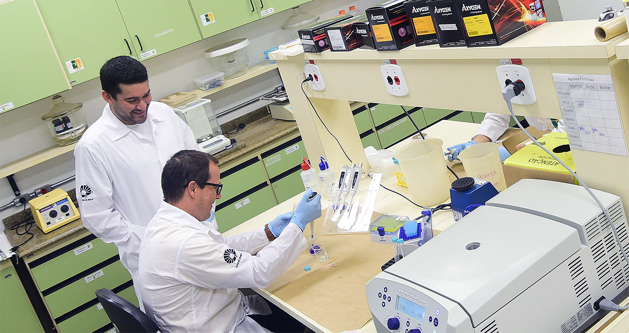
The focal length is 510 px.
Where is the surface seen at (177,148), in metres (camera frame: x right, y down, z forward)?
(-0.70, -0.09, 2.59)

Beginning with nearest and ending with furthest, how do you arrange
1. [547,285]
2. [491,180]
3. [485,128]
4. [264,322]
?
[547,285]
[491,180]
[264,322]
[485,128]

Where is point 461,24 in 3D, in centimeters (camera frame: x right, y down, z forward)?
(39, -38, 135)

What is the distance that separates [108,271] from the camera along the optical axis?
10.8 feet

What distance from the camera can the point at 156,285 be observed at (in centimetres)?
174

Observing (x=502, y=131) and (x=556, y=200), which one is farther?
(x=502, y=131)

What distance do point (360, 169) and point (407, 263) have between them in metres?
0.90

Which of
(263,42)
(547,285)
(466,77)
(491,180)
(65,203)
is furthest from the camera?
(263,42)

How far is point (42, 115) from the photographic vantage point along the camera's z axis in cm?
360

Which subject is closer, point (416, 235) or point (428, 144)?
point (416, 235)

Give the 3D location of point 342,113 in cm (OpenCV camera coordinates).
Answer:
(13, -25, 245)

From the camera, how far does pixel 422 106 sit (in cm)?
171

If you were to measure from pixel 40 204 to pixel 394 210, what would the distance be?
7.68 feet

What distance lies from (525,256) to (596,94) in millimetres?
410

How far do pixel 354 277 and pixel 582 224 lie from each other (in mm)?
753

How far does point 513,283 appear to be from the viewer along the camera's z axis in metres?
1.06

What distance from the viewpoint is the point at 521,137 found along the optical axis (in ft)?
6.62

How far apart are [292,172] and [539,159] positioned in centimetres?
255

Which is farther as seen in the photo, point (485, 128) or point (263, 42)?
point (263, 42)

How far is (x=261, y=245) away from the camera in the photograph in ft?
6.82

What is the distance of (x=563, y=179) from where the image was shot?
54.0 inches

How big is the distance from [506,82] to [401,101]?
0.48 m

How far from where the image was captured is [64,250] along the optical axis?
10.3ft
